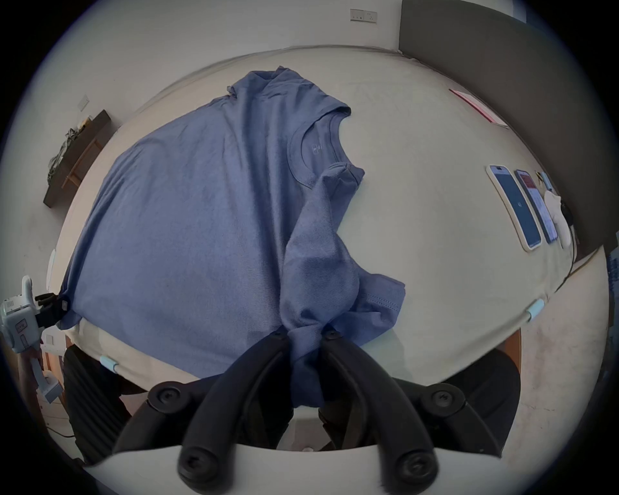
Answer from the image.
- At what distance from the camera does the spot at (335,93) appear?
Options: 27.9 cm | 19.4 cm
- 27.9 cm
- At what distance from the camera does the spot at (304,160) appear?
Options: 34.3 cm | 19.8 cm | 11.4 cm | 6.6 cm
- 19.8 cm
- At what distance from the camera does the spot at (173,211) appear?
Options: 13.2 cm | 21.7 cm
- 21.7 cm
